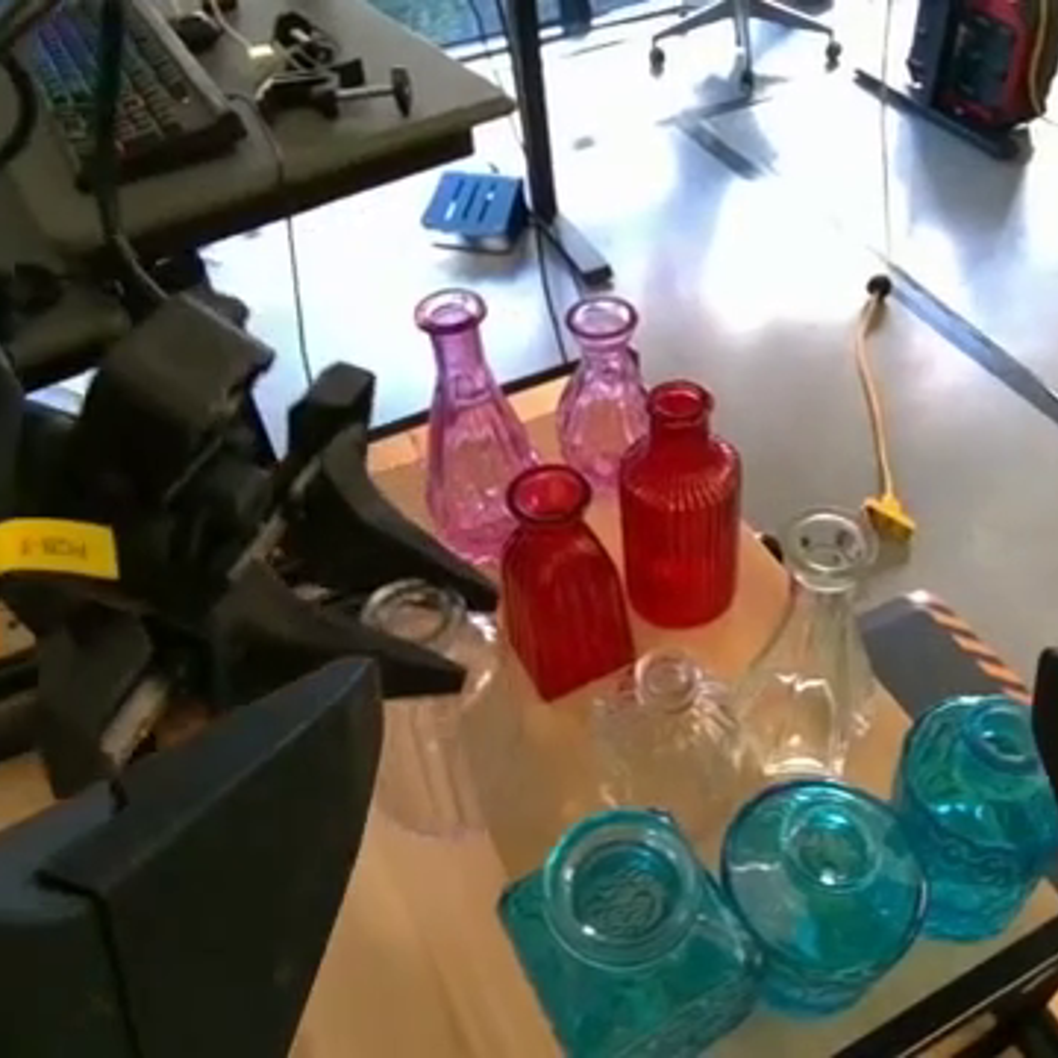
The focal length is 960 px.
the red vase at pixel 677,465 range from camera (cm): 42.9
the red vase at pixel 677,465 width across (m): 0.055
